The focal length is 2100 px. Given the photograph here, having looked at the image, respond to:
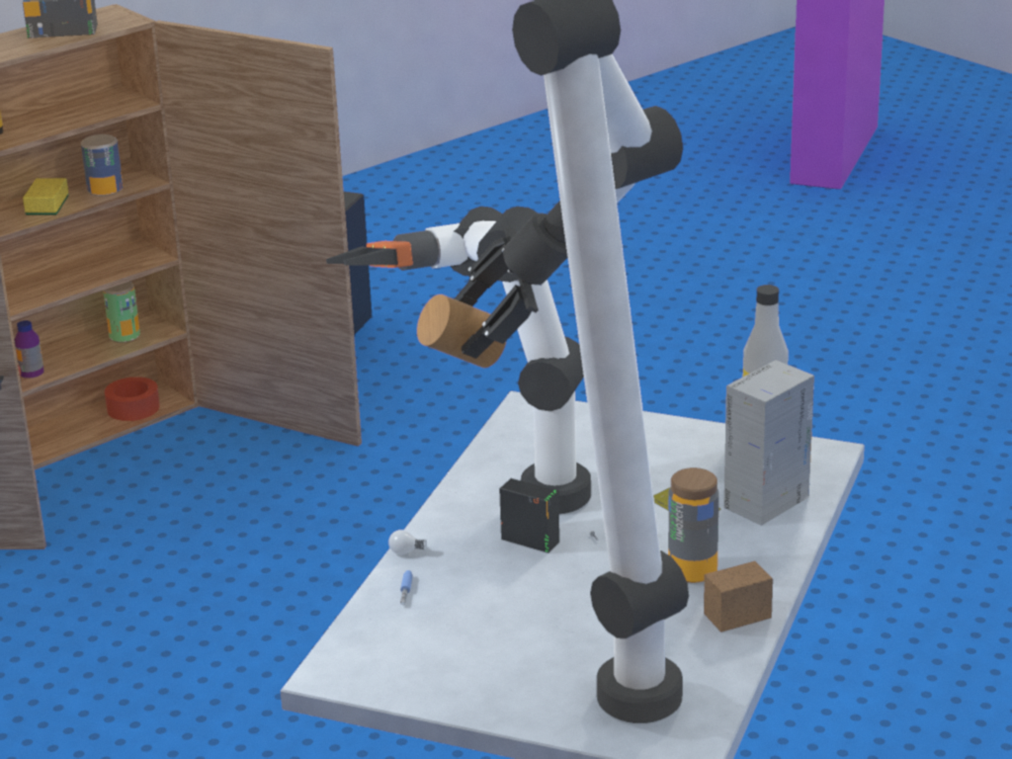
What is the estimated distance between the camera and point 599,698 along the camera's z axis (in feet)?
7.785

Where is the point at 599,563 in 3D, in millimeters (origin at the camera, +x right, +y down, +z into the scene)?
(118, 232, 2644)

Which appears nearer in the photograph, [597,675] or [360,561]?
[597,675]

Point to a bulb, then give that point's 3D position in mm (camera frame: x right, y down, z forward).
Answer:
(405, 543), at (-127, 207, 2658)

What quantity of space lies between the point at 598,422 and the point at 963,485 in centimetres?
217.6

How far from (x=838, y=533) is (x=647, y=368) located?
78.3cm

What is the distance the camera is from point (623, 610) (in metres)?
2.288

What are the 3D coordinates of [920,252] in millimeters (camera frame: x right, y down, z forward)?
(1032, -316, 5229)

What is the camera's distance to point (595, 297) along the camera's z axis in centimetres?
217.8

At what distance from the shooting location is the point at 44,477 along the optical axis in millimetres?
4381

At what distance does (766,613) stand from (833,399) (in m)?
2.108

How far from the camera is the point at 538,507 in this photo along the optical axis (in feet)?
8.671

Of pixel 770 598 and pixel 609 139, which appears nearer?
pixel 609 139

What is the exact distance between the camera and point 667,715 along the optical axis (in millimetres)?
2355

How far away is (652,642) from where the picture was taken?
7.632ft

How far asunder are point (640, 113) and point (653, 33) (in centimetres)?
422.8

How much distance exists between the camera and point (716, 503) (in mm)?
2554

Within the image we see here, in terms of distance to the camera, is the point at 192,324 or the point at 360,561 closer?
the point at 360,561
